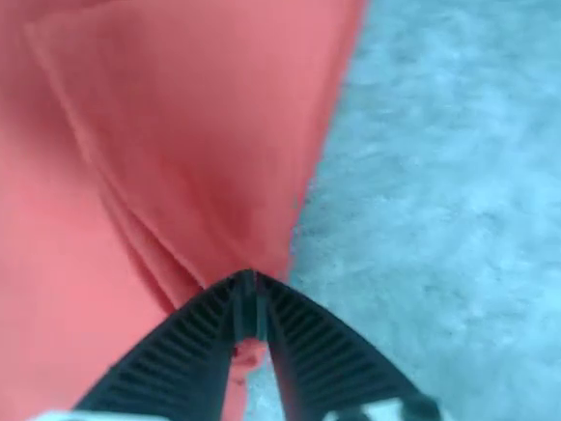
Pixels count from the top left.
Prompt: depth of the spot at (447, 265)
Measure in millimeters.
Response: Around 166 mm

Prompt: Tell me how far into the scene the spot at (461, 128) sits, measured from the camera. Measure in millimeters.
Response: Around 149 mm

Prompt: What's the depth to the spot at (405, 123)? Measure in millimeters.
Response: Around 150 mm

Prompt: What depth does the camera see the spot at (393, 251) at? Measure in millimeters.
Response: Around 166 mm

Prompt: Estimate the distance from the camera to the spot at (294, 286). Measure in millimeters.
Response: Around 175 mm

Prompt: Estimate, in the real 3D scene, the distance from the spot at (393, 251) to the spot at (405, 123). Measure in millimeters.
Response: Around 48 mm

